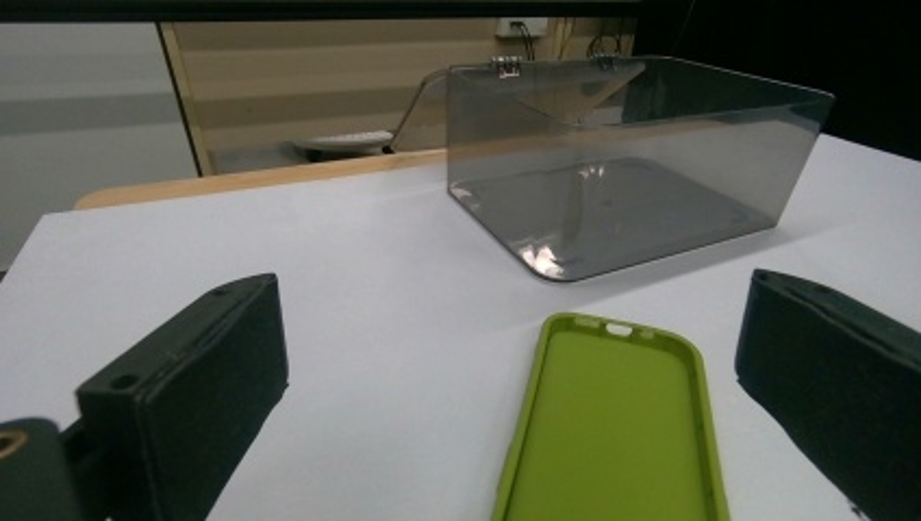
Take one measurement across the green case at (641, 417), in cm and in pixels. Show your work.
True size ≈ 7.9 cm
Edges: (520, 417), (709, 417)
Size in the image = 709 − 520 = 189 px
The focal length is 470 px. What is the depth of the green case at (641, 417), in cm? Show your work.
Depth = focal length × true size ÷ size in the image = 470 × 7.9 ÷ 189 = 19.6 cm
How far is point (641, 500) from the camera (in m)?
0.169
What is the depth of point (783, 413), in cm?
7.9
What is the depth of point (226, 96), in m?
1.253
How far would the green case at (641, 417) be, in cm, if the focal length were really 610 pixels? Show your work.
Depth = focal length × true size ÷ size in the image = 610 × 7.9 ÷ 189 = 25.5 cm
